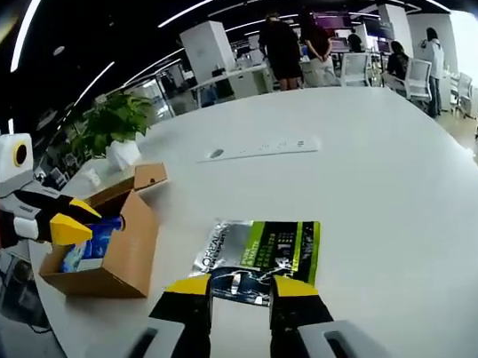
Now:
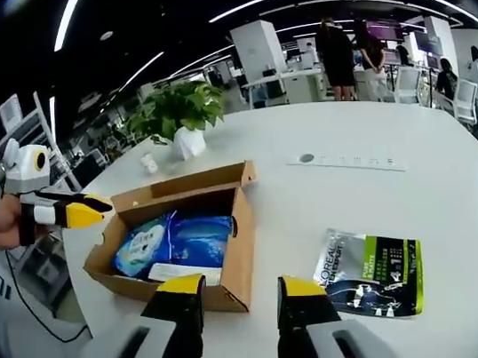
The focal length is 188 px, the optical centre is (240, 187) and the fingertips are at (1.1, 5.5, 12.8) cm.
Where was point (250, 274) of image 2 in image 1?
[150, 265]
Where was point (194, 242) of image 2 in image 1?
[103, 240]
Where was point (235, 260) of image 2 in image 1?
[120, 250]
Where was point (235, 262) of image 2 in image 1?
[121, 251]
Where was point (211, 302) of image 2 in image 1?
[111, 289]
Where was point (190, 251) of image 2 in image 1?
[102, 248]
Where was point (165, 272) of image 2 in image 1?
[84, 265]
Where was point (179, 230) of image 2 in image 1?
[96, 231]
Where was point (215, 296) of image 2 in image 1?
[110, 282]
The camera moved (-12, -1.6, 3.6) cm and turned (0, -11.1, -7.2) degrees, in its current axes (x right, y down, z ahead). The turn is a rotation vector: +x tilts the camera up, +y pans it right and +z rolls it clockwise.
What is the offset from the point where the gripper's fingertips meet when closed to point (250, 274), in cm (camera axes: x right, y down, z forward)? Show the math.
Match in image 1: (150, 265)
Lens distortion: too large to triangulate
Depth: about 23.2 cm
Right of the camera: about 1.5 cm
Down from the camera: about 11.7 cm
Offset = (right, down, depth) - fingertips = (1.5, 11.7, 23.2) - (1.1, 5.5, 12.8) = (0.4, 6.2, 10.4) cm
Would the fingertips close on that exact spot? no
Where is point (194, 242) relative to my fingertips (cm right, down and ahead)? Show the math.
Match in image 1: (103, 240)
Lens distortion: too large to triangulate
Depth: about 24.4 cm
Right of the camera: about -6.3 cm
Down from the camera: about 7.6 cm
Offset = (right, down, depth) - fingertips = (-6.3, 7.6, 24.4) - (1.1, 5.5, 12.8) = (-7.4, 2.1, 11.6) cm
Would the fingertips close on that exact spot? no
